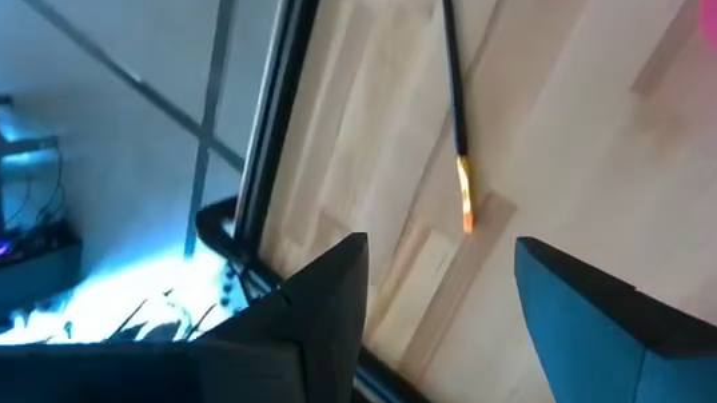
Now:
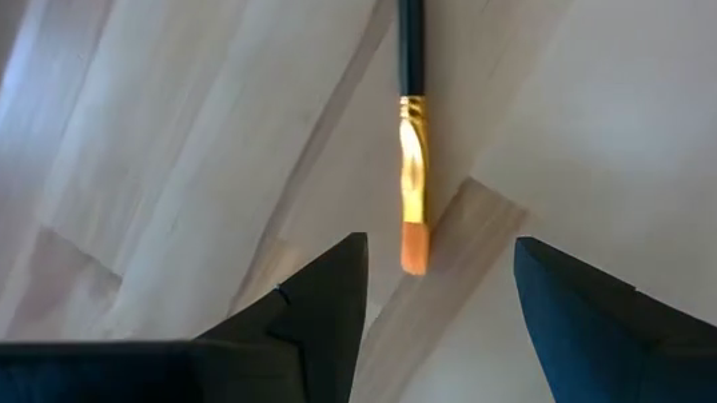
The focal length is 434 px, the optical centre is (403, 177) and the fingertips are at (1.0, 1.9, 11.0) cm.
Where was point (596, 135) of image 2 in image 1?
[544, 173]
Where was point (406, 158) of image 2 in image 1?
[461, 187]
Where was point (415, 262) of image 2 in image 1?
[468, 227]
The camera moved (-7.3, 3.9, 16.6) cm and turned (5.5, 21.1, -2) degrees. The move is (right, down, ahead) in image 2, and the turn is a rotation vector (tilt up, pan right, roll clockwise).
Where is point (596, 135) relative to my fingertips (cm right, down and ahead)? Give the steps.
In image 1: (544, 173)
Lens distortion: small
With the camera's turn undone = (544, 173) rotated by (-5.5, -21.1, 2) degrees = (379, 216)
Parallax in x = 379 - 596 = -217 px
Pixels from centre = 379 - 403 = -24 px
Depth = (focal length * move right - pixels from centre * move ahead) / parallax = (434 * (-7.3) - (-24) * 16.6) / (-217) = (-3168.2 - (-398.4)) / (-217) = -2769.8 / (-217) = 12.8 cm
Right of the camera = (x - centre x) * depth / focal length = (596 - 403) * 12.8 / 434 = 5.7 cm
Down from the camera = (y - centre y) * depth / focal length = (135 - 177) * 12.8 / 434 = -1.2 cm
From the fingertips = (right, down, depth) - fingertips = (5.7, -1.2, 12.8) - (1.0, 1.9, 11.0) = (4.7, -3.1, 1.8) cm
Between the fingers? no
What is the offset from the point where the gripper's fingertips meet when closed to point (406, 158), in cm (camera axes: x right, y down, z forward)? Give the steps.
In image 1: (461, 187)
Lens distortion: small
With the camera's turn undone = (461, 187) rotated by (-5.5, -21.1, 2) degrees = (297, 229)
Parallax in x = 297 - 406 = -109 px
Pixels from centre = 297 - 403 = -106 px
Depth = (focal length * move right - pixels from centre * move ahead) / parallax = (434 * (-7.3) - (-106) * 16.6) / (-109) = (-3168.2 - (-1759.6)) / (-109) = -1408.6 / (-109) = 12.9 cm
Right of the camera = (x - centre x) * depth / focal length = (406 - 403) * 12.9 / 434 = 0.1 cm
Down from the camera = (y - centre y) * depth / focal length = (158 - 177) * 12.9 / 434 = -0.6 cm
From the fingertips = (right, down, depth) - fingertips = (0.1, -0.6, 12.9) - (1.0, 1.9, 11.0) = (-0.9, -2.5, 1.9) cm
Between the fingers? no
